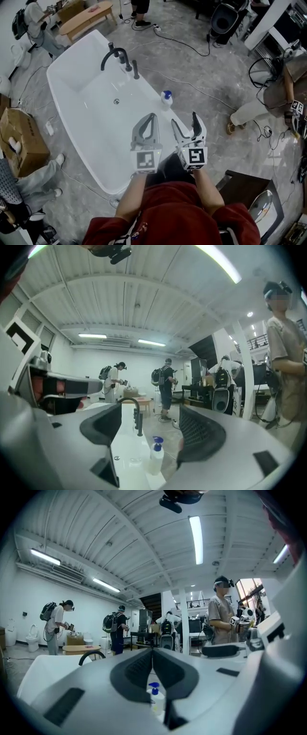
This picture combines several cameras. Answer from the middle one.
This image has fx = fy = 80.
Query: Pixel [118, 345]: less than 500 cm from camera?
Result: yes
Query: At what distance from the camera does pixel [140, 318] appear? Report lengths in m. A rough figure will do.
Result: 2.03
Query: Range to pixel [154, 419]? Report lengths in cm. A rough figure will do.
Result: 168
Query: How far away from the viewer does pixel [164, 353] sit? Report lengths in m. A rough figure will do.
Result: 4.07
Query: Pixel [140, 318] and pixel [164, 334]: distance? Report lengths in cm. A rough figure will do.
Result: 113
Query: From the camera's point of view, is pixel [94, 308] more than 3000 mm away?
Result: no
